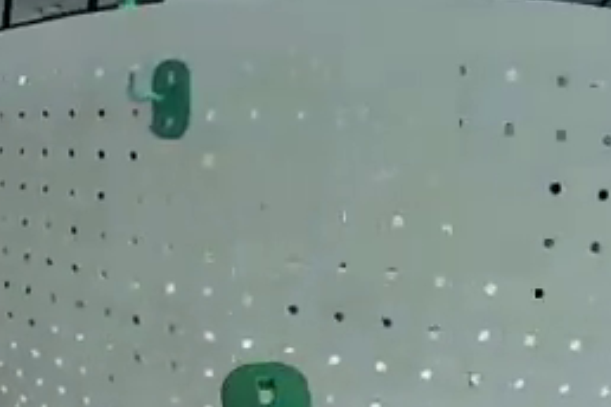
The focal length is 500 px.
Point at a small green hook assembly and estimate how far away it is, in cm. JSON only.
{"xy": [166, 93], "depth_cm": 27.8}
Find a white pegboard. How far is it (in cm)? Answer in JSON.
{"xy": [567, 249], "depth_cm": 21.1}
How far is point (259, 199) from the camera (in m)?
0.267
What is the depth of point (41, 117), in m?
0.318
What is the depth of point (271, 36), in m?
0.250
